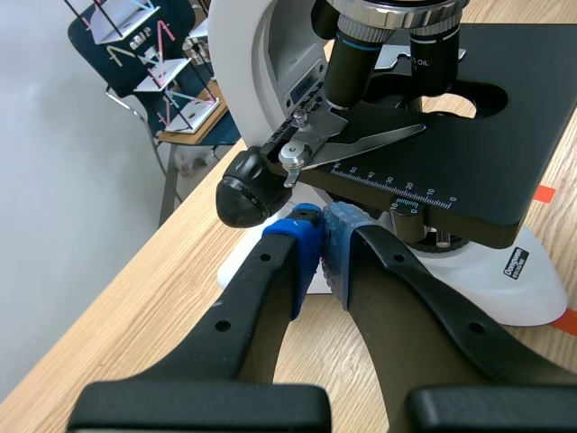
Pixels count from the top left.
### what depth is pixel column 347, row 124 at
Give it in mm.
roughly 197 millimetres

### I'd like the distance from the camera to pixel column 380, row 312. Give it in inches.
roughly 3.7 inches

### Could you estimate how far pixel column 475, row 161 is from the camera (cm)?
roughly 15.6 centimetres

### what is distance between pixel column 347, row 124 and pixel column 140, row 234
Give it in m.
roughly 1.349 metres

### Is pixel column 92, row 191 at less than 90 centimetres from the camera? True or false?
false

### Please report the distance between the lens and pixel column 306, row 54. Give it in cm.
roughly 23.7 centimetres

